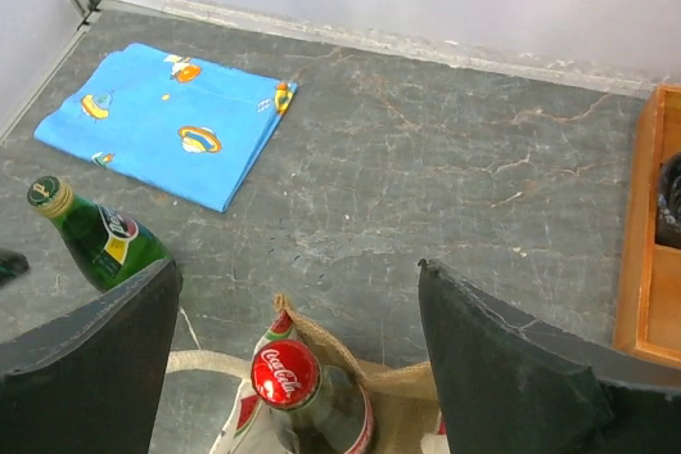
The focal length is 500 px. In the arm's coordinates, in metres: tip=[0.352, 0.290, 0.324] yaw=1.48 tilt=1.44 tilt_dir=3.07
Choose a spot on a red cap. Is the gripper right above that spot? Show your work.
Red cap: pixel (284, 365)
Spot straight below the gripper: (341, 379)
Gap right in the picture ≈ -0.016 m
Gap up in the picture ≈ -0.009 m, after correcting for the viewing angle (in raw pixels, the point is above the landing spot)
Picture right, in the arm's axes = (cos(yaw), sin(yaw)) = (cos(1.48), sin(1.48)) = (0.091, 0.996)
Picture up, in the arm's axes = (-sin(yaw), cos(yaw)) = (-0.996, 0.091)
Move = gap right × picture right + gap up × picture up = -0.016 × (0.091, 0.996) + (-0.009) × (-0.996, 0.091) = (0.008, -0.017) m
Goal = tip + move = (0.352, 0.290) + (0.008, -0.017) = (0.360, 0.273) m
Length of the move = √(0.008² + (-0.017)²) = 0.019 m
Lined up (within 0.02 m)? 0.019 < 0.02, so yes
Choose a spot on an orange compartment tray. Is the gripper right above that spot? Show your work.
Orange compartment tray: pixel (664, 326)
Spot straight below the gripper: (341, 379)
Gap right in the picture ≈ 0.248 m
Gap up in the picture ≈ 0.073 m
Picture right, in the arm's axes = (cos(yaw), sin(yaw)) = (cos(1.48), sin(1.48)) = (0.091, 0.996)
Picture up, in the arm's axes = (-sin(yaw), cos(yaw)) = (-0.996, 0.091)
Move = gap right × picture right + gap up × picture up = 0.248 × (0.091, 0.996) + 0.073 × (-0.996, 0.091) = (-0.050, 0.254) m
Goal = tip + move = (0.352, 0.290) + (-0.050, 0.254) = (0.302, 0.544) m
Length of the move = √((-0.050)² + 0.254²) = 0.259 m
Lined up (within 0.02 m)? 0.259 ≥ 0.02, so no
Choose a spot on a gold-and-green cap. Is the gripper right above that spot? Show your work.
Gold-and-green cap: pixel (50, 197)
Spot straight below the gripper: (341, 379)
Gap right in the picture ≈ -0.192 m
Gap up in the picture ≈ 0.128 m
Picture right, in the arm's axes = (cos(yaw), sin(yaw)) = (cos(1.48), sin(1.48)) = (0.091, 0.996)
Picture up, in the arm's axes = (-sin(yaw), cos(yaw)) = (-0.996, 0.091)
Move = gap right × picture right + gap up × picture up = -0.192 × (0.091, 0.996) + 0.128 × (-0.996, 0.091) = (-0.145, -0.180) m
Goal = tip + move = (0.352, 0.290) + (-0.145, -0.180) = (0.207, 0.110) m
Length of the move = √((-0.145)² + (-0.180)²) = 0.231 m
Lined up (within 0.02 m)? 0.231 ≥ 0.02, so no
